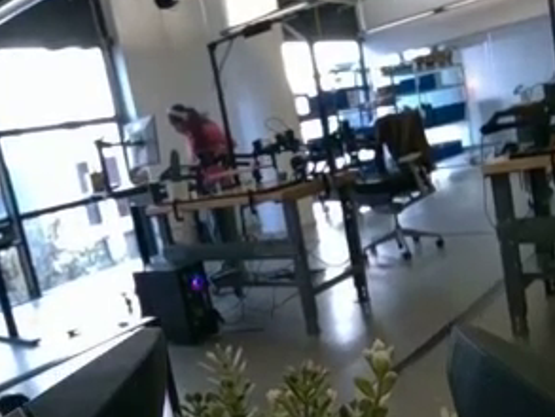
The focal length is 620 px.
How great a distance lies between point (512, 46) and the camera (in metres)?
4.489

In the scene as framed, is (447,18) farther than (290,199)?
Yes

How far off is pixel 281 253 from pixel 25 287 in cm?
197.0

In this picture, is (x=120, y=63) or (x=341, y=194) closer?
(x=341, y=194)

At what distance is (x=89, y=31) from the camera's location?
468.2 cm

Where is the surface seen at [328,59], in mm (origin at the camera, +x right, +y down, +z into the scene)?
(377, -1096, 4720)

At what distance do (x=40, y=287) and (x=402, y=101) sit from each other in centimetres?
290.5

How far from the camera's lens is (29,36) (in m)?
4.442

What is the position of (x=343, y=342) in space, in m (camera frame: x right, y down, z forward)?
(0.331, 0.671, 3.069)

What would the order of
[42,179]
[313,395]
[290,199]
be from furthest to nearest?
[42,179]
[290,199]
[313,395]

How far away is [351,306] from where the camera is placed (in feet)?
11.756

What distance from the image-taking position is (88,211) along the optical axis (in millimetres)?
4467

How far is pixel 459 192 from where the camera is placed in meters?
4.553

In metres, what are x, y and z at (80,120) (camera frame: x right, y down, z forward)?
(-1.449, -0.641, 4.584)

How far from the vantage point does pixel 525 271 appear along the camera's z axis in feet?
9.676

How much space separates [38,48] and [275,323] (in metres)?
2.642

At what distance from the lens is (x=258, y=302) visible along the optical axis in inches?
156.23

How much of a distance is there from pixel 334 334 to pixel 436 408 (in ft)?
3.112

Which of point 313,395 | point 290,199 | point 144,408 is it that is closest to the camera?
point 144,408

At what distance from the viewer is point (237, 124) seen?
15.655 ft

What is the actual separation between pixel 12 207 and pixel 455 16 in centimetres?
341.9

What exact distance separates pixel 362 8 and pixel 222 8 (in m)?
1.099

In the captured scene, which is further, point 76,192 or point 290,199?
point 76,192
